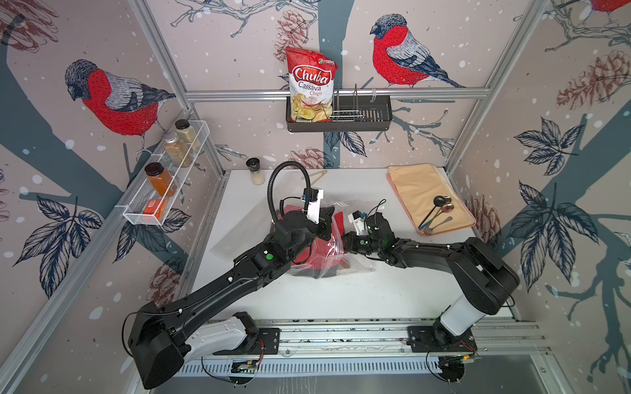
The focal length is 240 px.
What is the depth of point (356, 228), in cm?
82.6
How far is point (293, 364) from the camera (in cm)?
71.2
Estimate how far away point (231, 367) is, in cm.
71.0
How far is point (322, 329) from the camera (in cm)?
77.9
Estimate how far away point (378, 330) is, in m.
0.778
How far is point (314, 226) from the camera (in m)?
0.654
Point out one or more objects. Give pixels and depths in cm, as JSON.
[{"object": "aluminium base rail", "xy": [397, 349], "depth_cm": 73.9}]
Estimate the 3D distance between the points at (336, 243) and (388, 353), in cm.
36.7
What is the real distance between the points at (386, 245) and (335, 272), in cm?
24.6
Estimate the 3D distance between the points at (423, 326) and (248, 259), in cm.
61.4
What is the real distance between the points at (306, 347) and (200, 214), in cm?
75.0
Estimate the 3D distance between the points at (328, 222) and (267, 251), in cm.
16.8
